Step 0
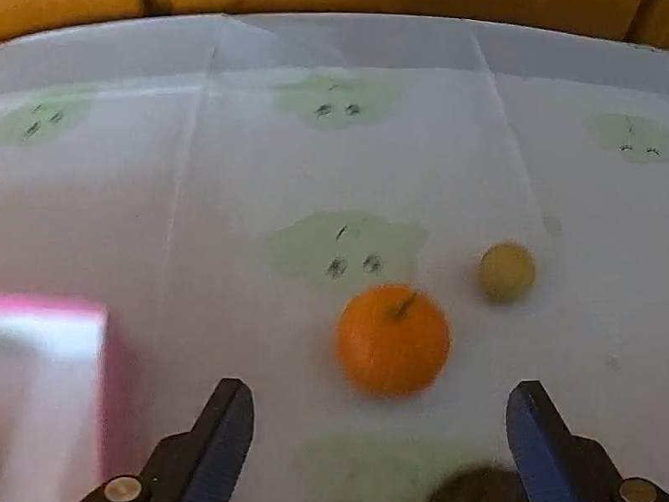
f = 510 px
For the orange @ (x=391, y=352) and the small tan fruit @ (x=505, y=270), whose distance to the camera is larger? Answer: the small tan fruit
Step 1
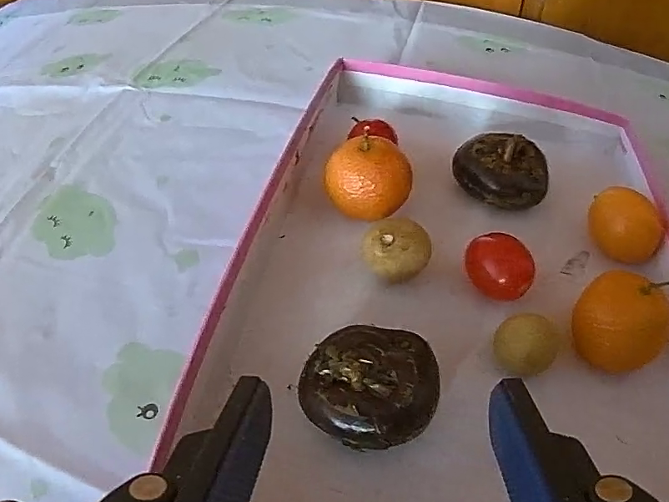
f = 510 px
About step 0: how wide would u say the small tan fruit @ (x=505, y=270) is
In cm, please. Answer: 2.5 cm
